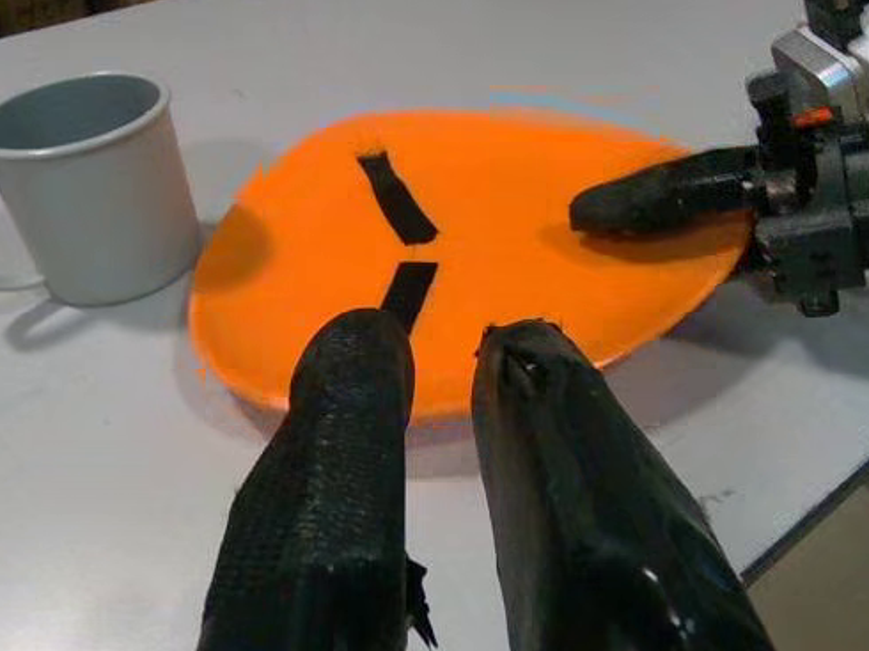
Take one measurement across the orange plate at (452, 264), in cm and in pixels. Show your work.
Actual size ≈ 21.0 cm
Edge pixels: (202, 258), (728, 271)
Size in the image = √((728 − 202)² + (271 − 258)²) = 526 px
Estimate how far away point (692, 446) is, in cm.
23.7
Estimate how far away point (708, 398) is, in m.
0.252
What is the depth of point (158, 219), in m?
0.306
